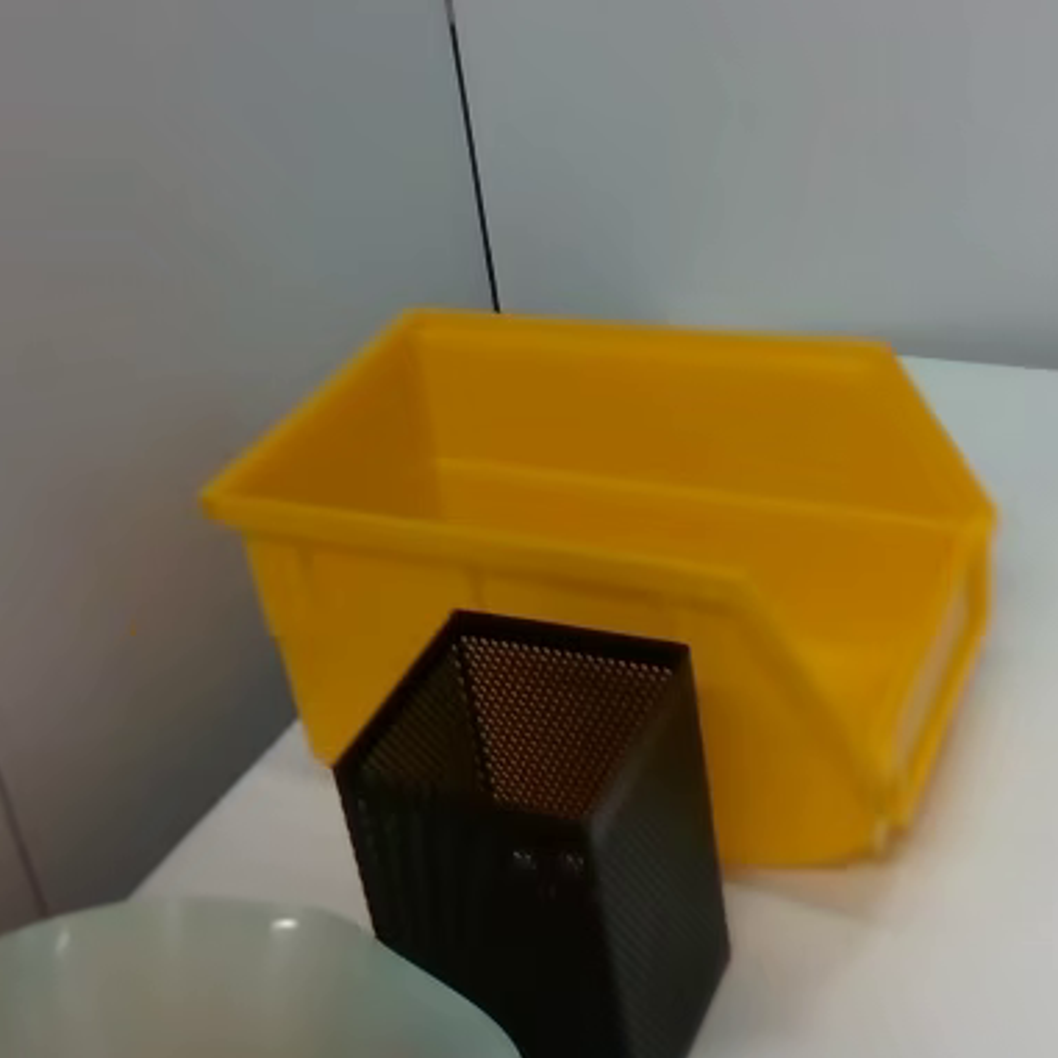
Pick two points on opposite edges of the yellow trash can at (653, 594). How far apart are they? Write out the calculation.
Real span: about 23.9 cm
Edge pixels: (251, 565), (985, 618)
Apparent span = sqrt((985 - 251)^2 + (618 - 565)^2) = 736 px
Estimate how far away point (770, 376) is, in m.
0.564
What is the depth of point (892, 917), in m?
0.492
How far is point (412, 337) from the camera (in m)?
0.621
